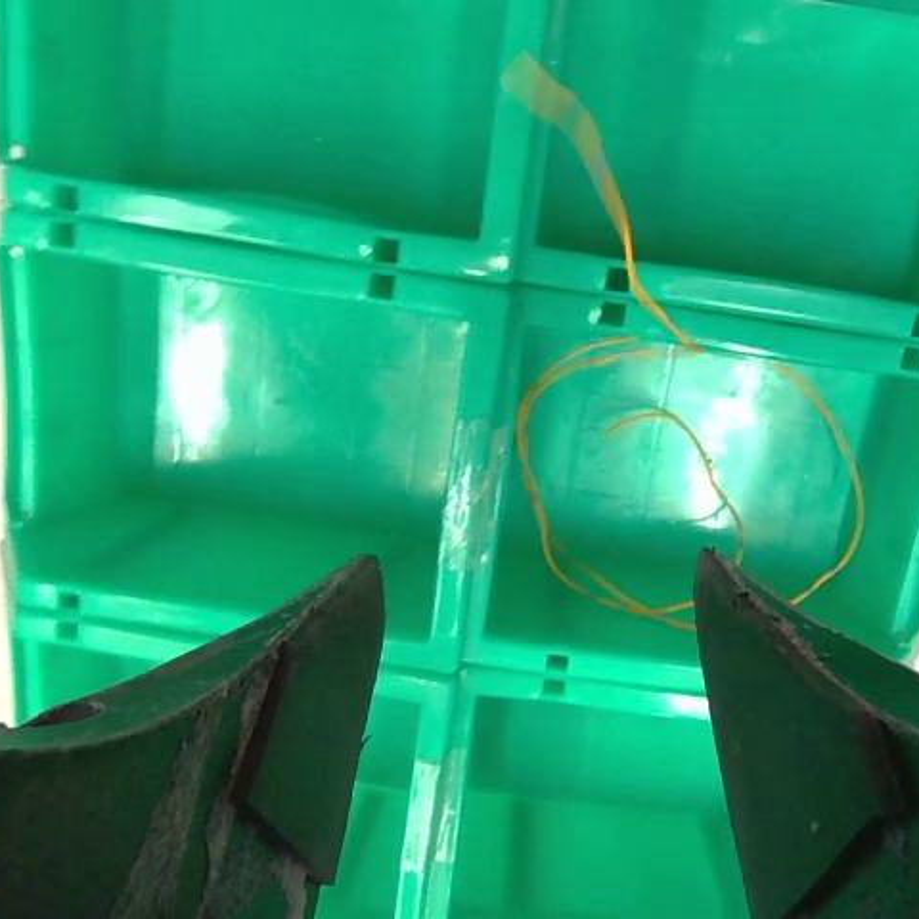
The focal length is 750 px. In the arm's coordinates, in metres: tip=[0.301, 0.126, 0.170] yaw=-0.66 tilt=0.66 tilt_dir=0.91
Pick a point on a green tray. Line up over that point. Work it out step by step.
Green tray: at (858, 152)
Going straight down, the gripper lands at: (543, 433)
Error right in the picture ≈ 0.115 m
Error up in the picture ≈ 0.108 m
Picture right, in the arm's axes = (cos(yaw), sin(yaw)) = (cos(-0.66), sin(-0.66)) = (0.790, -0.613)
Picture up, in the arm's axes = (-sin(yaw), cos(yaw)) = (0.613, 0.790)
Move = error right · picture right + error up · picture up = 0.115 · (0.790, -0.613) + 0.108 · (0.613, 0.790) = (0.157, 0.015) m
Target = tip + move = (0.301, 0.126) + (0.157, 0.015) = (0.458, 0.141) m
Distance to move = √(0.157² + 0.015²) = 0.158 m
Already lined up (within 0.02 m)? 0.158 ≥ 0.02, so no
